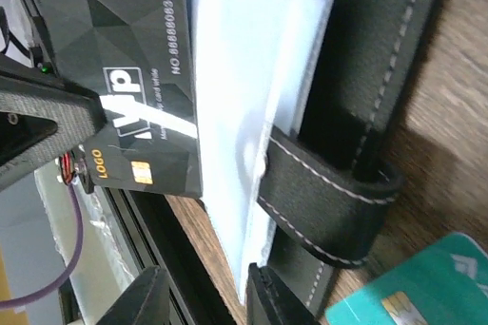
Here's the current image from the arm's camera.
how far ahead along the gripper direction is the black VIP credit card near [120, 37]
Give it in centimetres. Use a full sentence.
Looking down the gripper's axis, the fingertips are behind the black VIP credit card near [120, 37] by 6.4 centimeters.
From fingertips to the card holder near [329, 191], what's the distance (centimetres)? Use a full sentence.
From the end effector fingertips to the card holder near [329, 191] it is 4.1 centimeters.
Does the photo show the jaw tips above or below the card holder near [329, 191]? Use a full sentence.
In the photo, the jaw tips are below the card holder near [329, 191].
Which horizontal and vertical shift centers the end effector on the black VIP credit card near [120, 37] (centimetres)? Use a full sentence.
To line the gripper up with the black VIP credit card near [120, 37], it should move 3.1 centimeters to the left and 5.3 centimeters up.
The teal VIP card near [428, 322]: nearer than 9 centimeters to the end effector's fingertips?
yes
